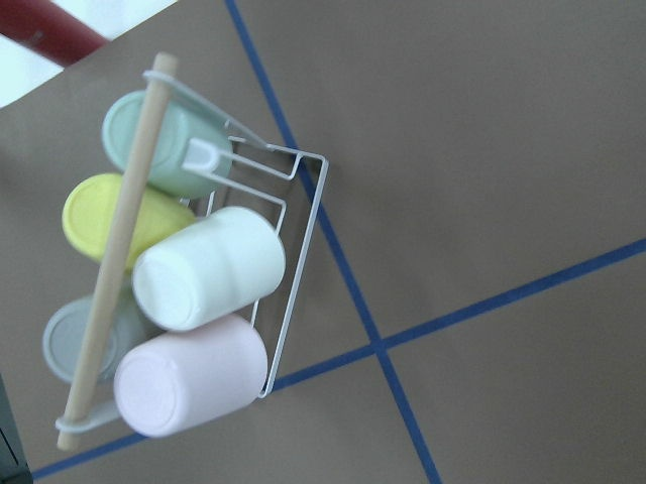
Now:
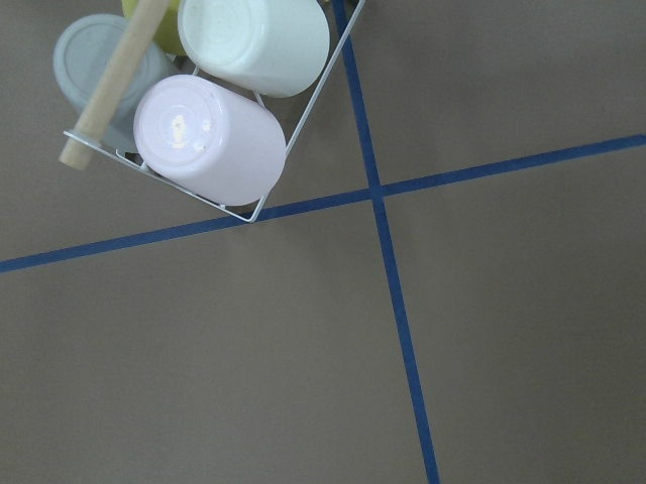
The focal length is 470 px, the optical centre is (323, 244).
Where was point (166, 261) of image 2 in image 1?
[201, 441]
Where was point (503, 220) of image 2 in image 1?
[514, 355]
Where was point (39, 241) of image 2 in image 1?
[98, 436]
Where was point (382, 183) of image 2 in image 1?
[382, 336]
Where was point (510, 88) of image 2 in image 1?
[490, 217]
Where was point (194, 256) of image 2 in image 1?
[224, 434]
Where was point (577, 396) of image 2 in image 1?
out of view
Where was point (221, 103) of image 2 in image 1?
[176, 370]
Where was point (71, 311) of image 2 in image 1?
out of view
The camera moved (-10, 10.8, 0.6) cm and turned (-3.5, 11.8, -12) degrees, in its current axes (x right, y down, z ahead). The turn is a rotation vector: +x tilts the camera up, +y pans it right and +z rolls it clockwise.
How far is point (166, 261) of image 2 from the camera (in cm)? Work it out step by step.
In image 1: (201, 441)
Lens distortion: small
Corrected for the turn = (201, 441) rotated by (3.5, -11.8, 12) degrees = (56, 382)
Shift in y = 382 − 261 = 121 px
Pixels from centre = 382 − 244 = 138 px
Depth = (focal length × move down − pixels from centre × move ahead) / shift = (470 × 10.8 − 138 × 0.6) / 121 = (5076 − 82.8) / 121 = 4993.2 / 121 = 41.3 cm
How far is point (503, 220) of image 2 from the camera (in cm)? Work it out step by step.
In image 1: (514, 355)
Lens distortion: small
Corrected for the turn = (514, 355) rotated by (3.5, -11.8, 12) degrees = (385, 345)
Shift in y = 345 − 220 = 125 px
Pixels from centre = 345 − 244 = 101 px
Depth = (focal length × move down − pixels from centre × move ahead) / shift = (470 × 10.8 − 101 × 0.6) / 125 = (5076 − 60.6) / 125 = 5015.4 / 125 = 40.1 cm
